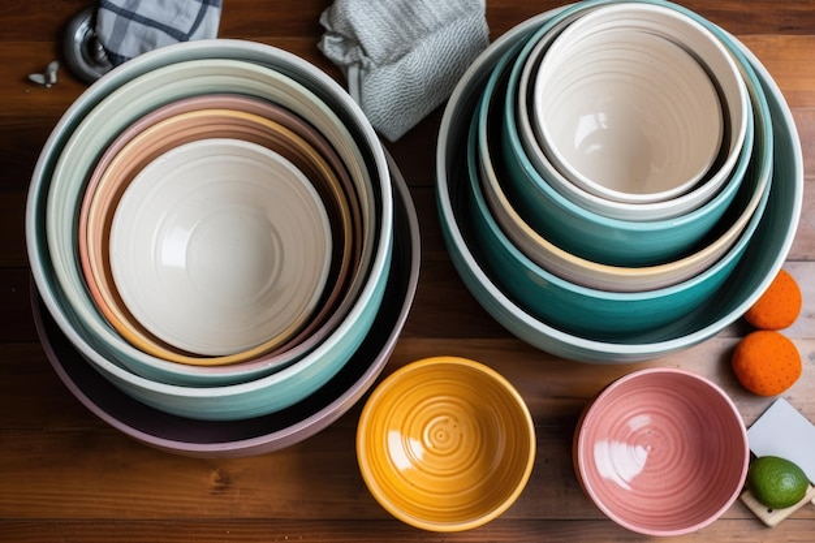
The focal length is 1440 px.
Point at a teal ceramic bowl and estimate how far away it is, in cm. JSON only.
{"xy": [149, 367], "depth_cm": 108.8}
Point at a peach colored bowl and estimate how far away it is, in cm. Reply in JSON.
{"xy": [184, 133], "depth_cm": 117.8}
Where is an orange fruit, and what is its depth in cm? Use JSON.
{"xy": [766, 362], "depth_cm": 123.8}
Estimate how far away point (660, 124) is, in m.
1.24
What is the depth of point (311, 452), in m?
1.25
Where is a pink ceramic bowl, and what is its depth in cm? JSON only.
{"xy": [662, 452], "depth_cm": 125.9}
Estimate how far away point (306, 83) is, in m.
1.16
